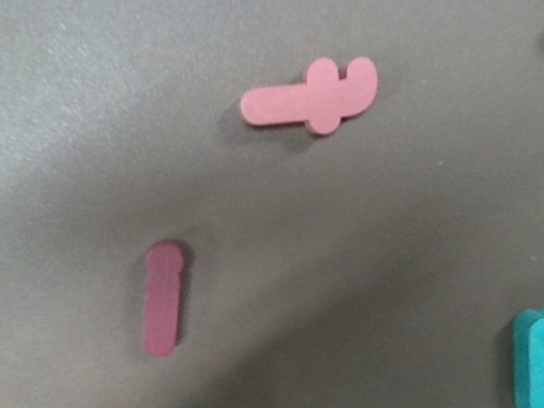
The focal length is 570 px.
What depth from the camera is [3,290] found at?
0.134 metres

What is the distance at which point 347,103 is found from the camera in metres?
0.140

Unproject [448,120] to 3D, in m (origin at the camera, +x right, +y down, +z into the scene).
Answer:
(0.045, -0.021, 0.152)

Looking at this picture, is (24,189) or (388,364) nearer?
(24,189)

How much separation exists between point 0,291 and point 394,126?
10.7 centimetres

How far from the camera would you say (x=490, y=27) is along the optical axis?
0.501 feet

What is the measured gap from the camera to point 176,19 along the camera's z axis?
13.8 cm

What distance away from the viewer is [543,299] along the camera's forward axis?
0.162 meters

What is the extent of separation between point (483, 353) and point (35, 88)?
137 mm

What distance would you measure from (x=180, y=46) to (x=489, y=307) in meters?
0.107

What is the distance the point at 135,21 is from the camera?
136 mm

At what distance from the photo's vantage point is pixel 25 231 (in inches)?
5.30

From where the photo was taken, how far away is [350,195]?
149mm

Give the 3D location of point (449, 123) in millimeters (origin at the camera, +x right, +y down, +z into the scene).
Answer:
(45, -20, 153)

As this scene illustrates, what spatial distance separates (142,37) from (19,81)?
1.21 inches

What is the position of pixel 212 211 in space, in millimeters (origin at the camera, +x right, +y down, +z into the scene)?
(-15, 2, 143)

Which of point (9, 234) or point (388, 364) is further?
point (388, 364)

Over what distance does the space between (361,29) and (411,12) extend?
0.013 metres

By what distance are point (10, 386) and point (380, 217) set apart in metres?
0.105

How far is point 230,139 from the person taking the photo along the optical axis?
0.142 meters
